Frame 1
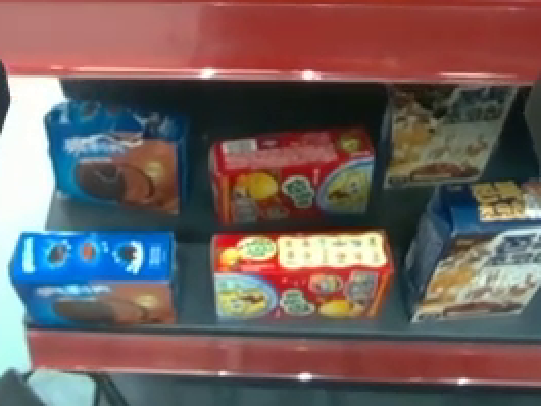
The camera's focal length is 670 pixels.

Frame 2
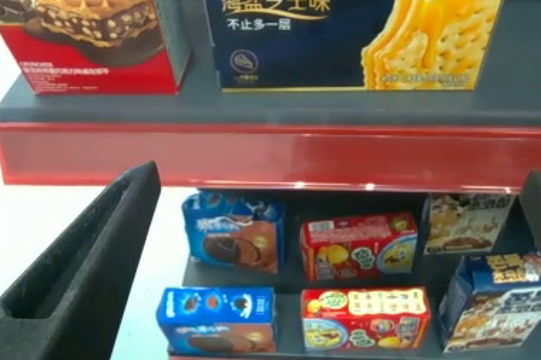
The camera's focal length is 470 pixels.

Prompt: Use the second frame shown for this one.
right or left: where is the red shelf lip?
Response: right

